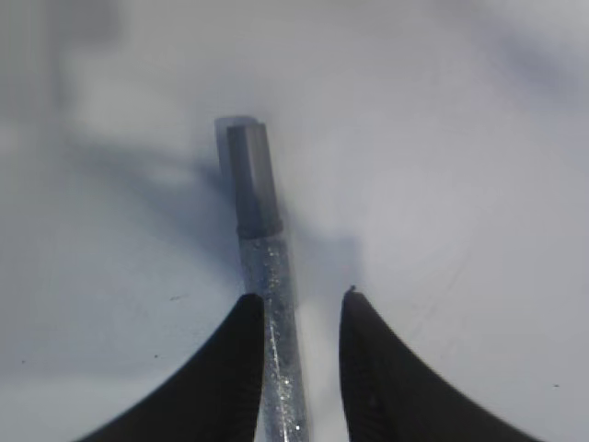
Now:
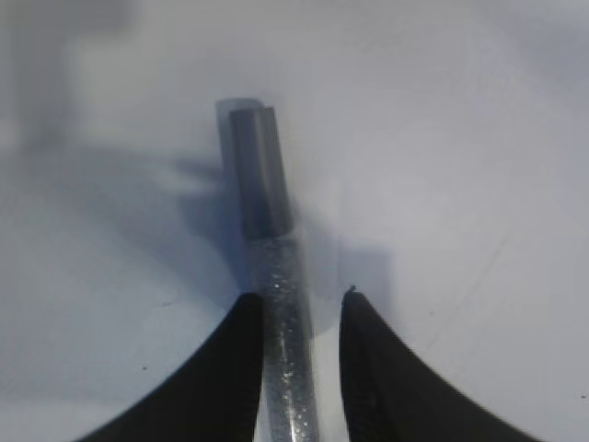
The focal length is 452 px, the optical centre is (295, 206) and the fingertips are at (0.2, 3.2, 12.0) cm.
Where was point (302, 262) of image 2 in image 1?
[289, 258]
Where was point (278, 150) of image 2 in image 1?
[269, 160]
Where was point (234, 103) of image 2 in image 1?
[231, 120]
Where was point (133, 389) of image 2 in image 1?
[147, 375]
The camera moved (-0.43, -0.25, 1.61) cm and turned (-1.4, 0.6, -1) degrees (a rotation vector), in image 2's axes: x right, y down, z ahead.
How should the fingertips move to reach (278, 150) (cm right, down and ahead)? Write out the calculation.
In image 1: (269, 160)
Lens distortion: small
With the camera's turn undone = (269, 160) rotated by (1.4, -0.6, 1) degrees = (265, 148)
Disparity in x = 265 - 278 = -13 px
Pixels from centre = 265 - 295 = -30 px
Depth = (focal length * move right - pixels from centre * move ahead) / disparity = (452 * (-0.43) - (-30) * 1.61) / (-13) = (-194.36 - (-48.3)) / (-13) = -146.06 / (-13) = 11.2 cm
Right of the camera = (x - centre x) * depth / focal length = (278 - 295) * 11.2 / 452 = -0.4 cm
Down from the camera = (y - centre y) * depth / focal length = (150 - 206) * 11.2 / 452 = -1.4 cm
Offset = (right, down, depth) - fingertips = (-0.4, -1.4, 11.2) - (0.2, 3.2, 12.0) = (-0.6, -4.6, -0.8) cm
Between the fingers? no
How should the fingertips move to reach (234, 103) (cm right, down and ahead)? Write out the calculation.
In image 1: (231, 120)
Lens distortion: small
With the camera's turn undone = (231, 120) rotated by (1.4, -0.6, 1) degrees = (227, 107)
Disparity in x = 227 - 234 = -7 px, too small to triangulate
Depth by eye: about 11.8 cm
Right of the camera = (x - centre x) * depth / focal length = (234 - 295) * 11.8 / 452 = -1.6 cm
Down from the camera = (y - centre y) * depth / focal length = (103 - 206) * 11.8 / 452 = -2.7 cm
Offset = (right, down, depth) - fingertips = (-1.6, -2.7, 11.8) - (0.2, 3.2, 12.0) = (-1.8, -5.9, -0.2) cm
Between the fingers? no
